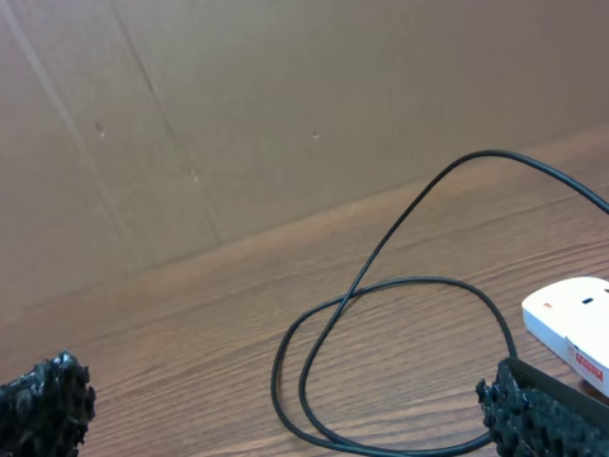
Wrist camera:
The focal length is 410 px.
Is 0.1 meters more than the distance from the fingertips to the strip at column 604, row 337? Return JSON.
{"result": false}
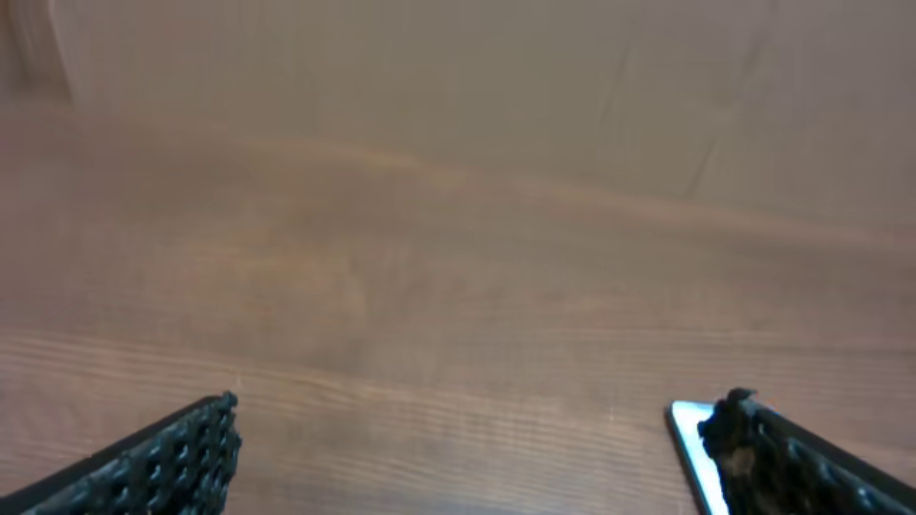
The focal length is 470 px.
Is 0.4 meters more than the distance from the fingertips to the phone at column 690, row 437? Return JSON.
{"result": true}
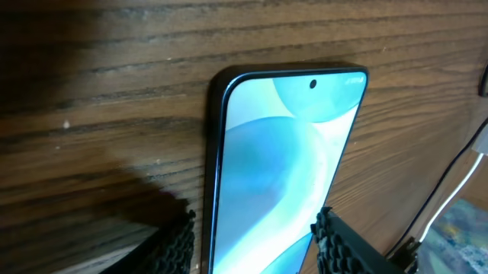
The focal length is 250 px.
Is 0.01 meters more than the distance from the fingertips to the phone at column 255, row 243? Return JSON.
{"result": false}
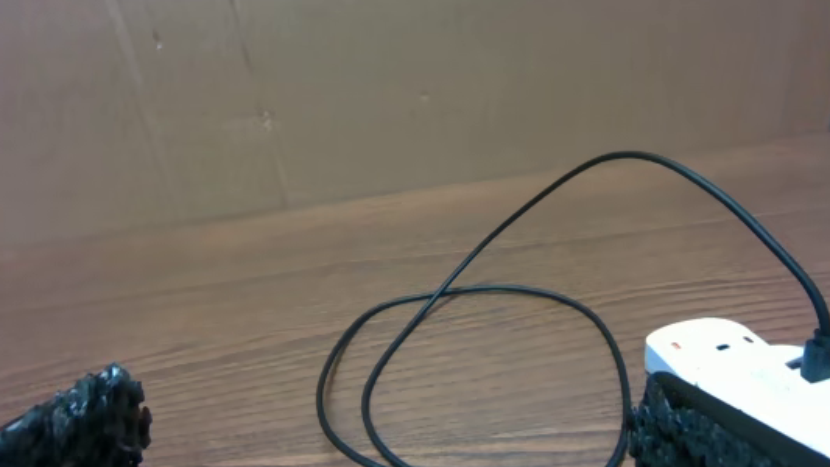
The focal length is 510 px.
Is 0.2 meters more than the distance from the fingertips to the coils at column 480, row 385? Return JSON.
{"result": false}
